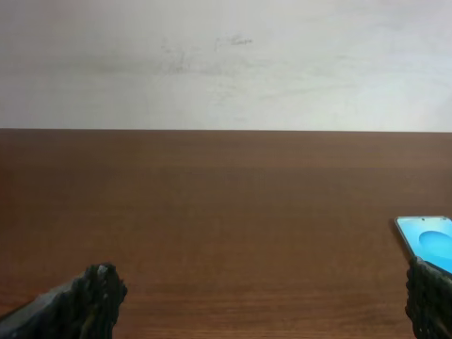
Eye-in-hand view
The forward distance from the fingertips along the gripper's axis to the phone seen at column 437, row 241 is 19.9 centimeters.
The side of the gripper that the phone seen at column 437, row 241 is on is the right.
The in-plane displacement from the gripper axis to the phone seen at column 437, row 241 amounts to 19.0 centimeters right and 14.9 centimeters down.
